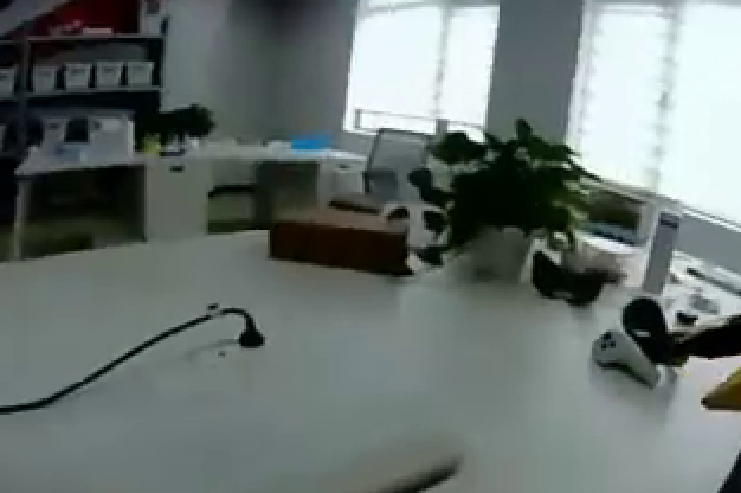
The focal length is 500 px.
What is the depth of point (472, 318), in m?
0.908
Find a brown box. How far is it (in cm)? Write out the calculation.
Location: (353, 240)
Edges: (270, 229), (406, 248)
Span in pixels = sqrt((406 - 270)^2 + (248 - 229)^2) = 137 px
Physical span: about 30.4 cm
Distance = focal length * physical span / span in pixels = 500 * 30.4 / 137 = 110.9 cm
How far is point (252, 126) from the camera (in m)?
5.551
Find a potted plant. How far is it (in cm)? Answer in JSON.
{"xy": [514, 188], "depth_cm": 108.4}
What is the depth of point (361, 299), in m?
0.928
